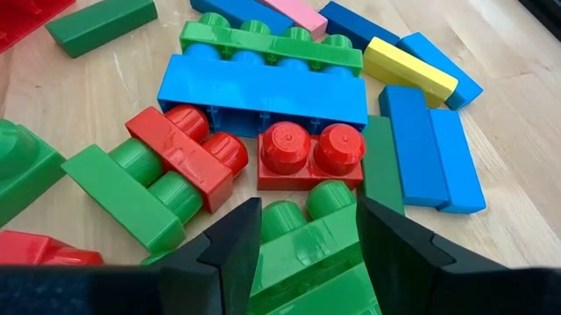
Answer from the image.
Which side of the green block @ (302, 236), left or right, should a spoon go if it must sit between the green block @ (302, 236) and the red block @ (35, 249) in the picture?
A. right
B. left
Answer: B
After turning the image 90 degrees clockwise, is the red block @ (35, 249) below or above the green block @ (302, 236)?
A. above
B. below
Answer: A
